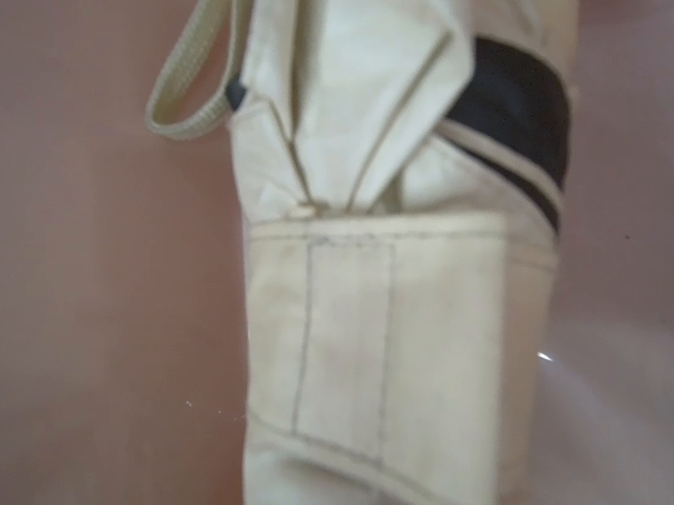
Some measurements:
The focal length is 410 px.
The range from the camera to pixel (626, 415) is 5.0 inches.
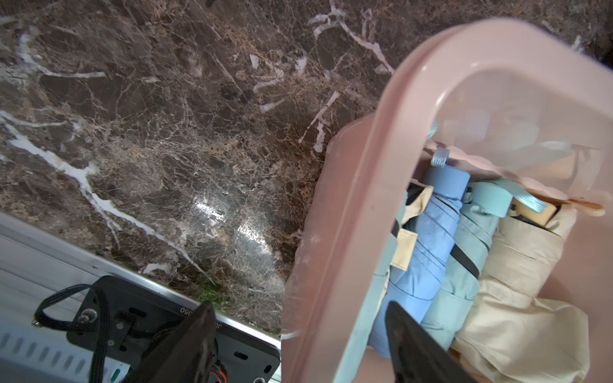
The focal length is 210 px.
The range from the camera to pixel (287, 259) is 8.8 inches.
